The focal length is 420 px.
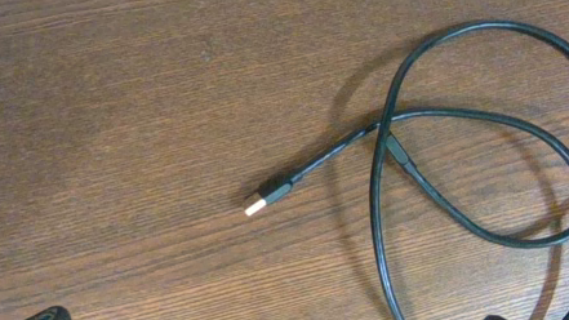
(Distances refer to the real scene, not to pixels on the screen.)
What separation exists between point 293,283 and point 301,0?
0.179 m

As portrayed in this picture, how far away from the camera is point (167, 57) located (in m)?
0.267

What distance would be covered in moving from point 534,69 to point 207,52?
0.212m

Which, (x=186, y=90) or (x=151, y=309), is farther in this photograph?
(x=186, y=90)

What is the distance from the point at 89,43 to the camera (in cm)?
26.7

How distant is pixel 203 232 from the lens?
0.823 ft

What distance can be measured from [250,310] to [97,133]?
143 millimetres

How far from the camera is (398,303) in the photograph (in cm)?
24.7

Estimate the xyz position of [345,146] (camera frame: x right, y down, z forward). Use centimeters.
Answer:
(3.8, -0.8, 26.2)

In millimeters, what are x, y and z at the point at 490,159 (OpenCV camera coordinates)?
(131, 0, 265)

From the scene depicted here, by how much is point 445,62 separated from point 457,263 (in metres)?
0.128

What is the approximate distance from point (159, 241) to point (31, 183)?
8.5 cm

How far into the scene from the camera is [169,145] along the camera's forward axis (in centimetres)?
25.8

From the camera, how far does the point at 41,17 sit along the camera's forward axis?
268mm

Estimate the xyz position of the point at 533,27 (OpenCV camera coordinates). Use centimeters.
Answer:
(16.2, -8.6, 27.7)

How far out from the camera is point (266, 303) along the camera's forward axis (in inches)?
9.67

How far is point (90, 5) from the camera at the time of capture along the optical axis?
0.888 feet

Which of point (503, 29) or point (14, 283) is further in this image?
point (503, 29)

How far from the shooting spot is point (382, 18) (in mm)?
277

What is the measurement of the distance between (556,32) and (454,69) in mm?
75
